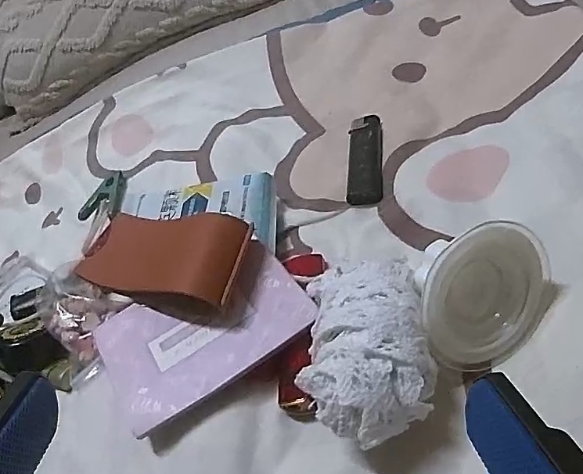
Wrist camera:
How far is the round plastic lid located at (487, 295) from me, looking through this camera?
0.164 meters
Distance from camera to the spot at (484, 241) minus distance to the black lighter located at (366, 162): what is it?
-0.119 meters
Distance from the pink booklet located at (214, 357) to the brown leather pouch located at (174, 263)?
0.047 meters
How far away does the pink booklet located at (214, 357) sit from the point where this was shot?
0.196 meters
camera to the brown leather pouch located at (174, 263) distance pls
0.213 meters
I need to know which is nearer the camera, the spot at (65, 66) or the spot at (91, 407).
the spot at (91, 407)
